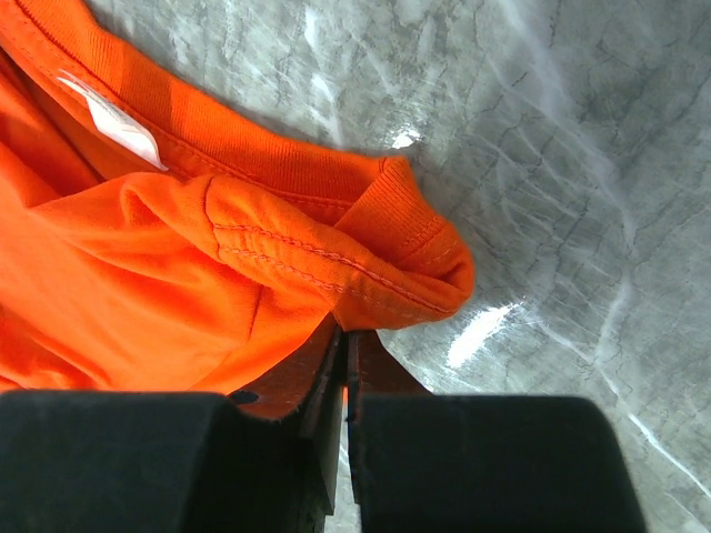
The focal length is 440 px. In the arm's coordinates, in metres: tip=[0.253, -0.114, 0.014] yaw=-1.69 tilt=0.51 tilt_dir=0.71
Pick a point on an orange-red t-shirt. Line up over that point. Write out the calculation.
Orange-red t-shirt: at (183, 277)
Where the gripper would land: (354, 310)
Error right in the picture ≈ -0.056 m
Error up in the picture ≈ 0.011 m
Picture right, in the arm's axes = (cos(yaw), sin(yaw)) = (cos(-1.69), sin(-1.69)) = (-0.119, -0.993)
Picture up, in the arm's axes = (-sin(yaw), cos(yaw)) = (0.993, -0.119)
Move = error right × picture right + error up × picture up = -0.056 × (-0.119, -0.993) + 0.011 × (0.993, -0.119) = (0.018, 0.054) m
Goal = tip + move = (0.253, -0.114) + (0.018, 0.054) = (0.271, -0.060) m
Distance to move = √(0.018² + 0.054²) = 0.057 m
Already lined up (within 0.02 m)? 0.057 ≥ 0.02, so no
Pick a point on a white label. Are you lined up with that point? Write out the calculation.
White label: at (112, 121)
Where the gripper would land: (354, 310)
Error right in the picture ≈ -0.075 m
Error up in the picture ≈ 0.062 m
Picture right, in the arm's axes = (cos(yaw), sin(yaw)) = (cos(-1.69), sin(-1.69)) = (-0.119, -0.993)
Picture up, in the arm's axes = (-sin(yaw), cos(yaw)) = (0.993, -0.119)
Move = error right × picture right + error up × picture up = -0.075 × (-0.119, -0.993) + 0.062 × (0.993, -0.119) = (0.070, 0.067) m
Goal = tip + move = (0.253, -0.114) + (0.070, 0.067) = (0.323, -0.047) m
Distance to move = √(0.070² + 0.067²) = 0.097 m
Lined up (within 0.02 m)? 0.097 ≥ 0.02, so no
